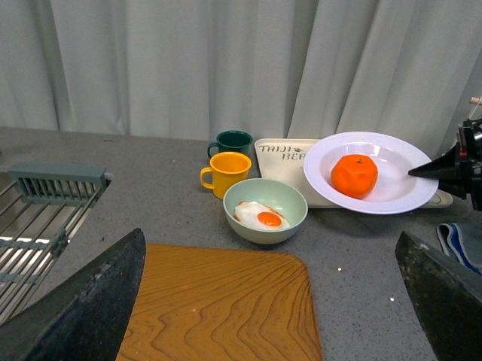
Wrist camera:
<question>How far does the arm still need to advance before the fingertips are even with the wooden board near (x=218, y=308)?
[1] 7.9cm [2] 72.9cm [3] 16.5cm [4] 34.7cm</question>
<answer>3</answer>
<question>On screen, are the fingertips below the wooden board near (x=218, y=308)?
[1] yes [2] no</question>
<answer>2</answer>
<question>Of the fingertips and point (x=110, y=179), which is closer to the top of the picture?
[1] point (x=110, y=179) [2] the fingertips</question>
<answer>1</answer>
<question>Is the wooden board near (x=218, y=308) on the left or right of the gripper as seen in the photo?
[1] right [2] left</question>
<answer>2</answer>
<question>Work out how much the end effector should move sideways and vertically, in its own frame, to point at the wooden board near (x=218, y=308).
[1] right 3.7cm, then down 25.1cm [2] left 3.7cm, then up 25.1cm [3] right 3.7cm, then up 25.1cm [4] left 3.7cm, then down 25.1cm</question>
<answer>4</answer>
